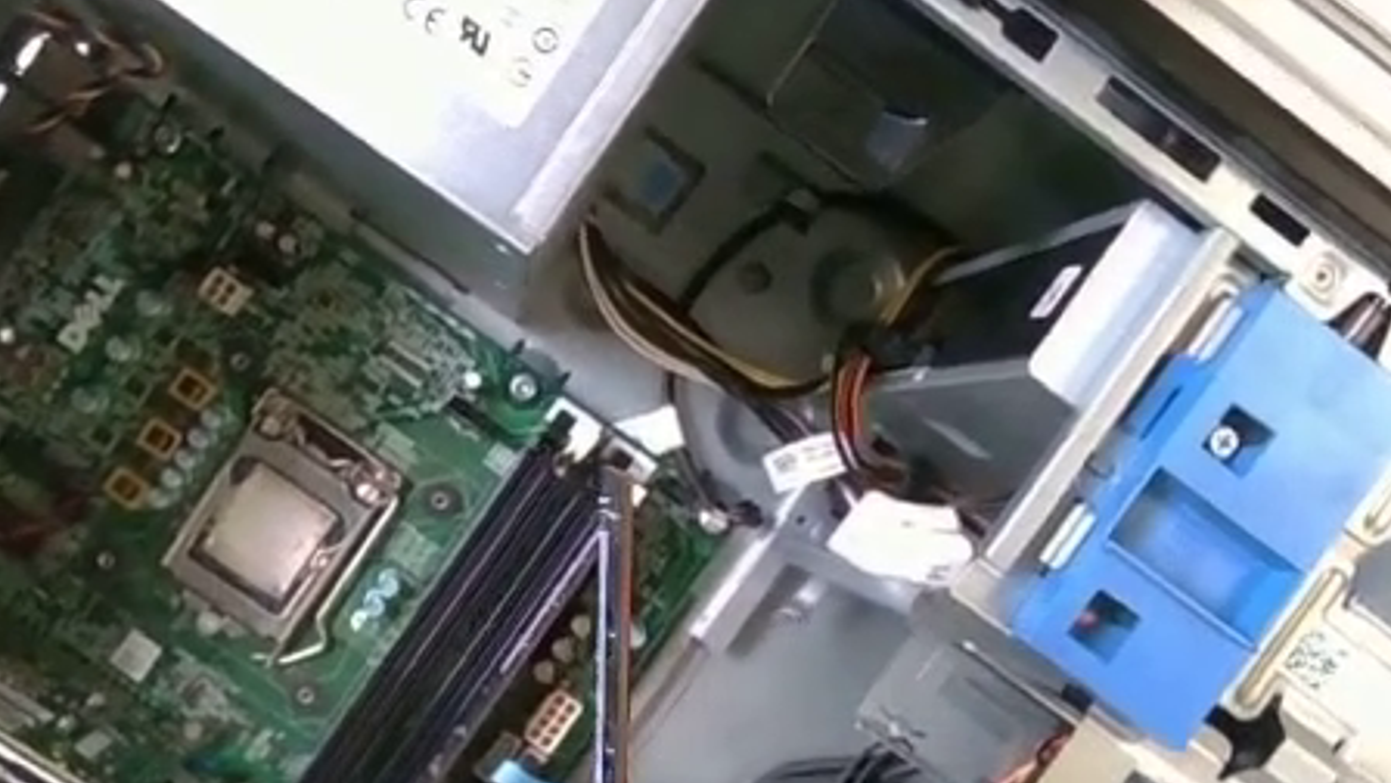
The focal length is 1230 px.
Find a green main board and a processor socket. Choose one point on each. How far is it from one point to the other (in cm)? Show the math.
Green main board: pixel (175, 293), depth ~ 37.6 cm
Processor socket: pixel (290, 517), depth ~ 37.9 cm
Difference across the image ~ 7.7 cm
Depth difference = 37.9 - 37.6 = 0.3 cm
Total distance = sqrt(difference across the image**2 + depth difference**2) = sqrt(7.7**2 + 0.3**2) = 7.7 cm
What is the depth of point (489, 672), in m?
0.379
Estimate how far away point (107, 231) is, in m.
0.375
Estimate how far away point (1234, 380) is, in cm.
23.0
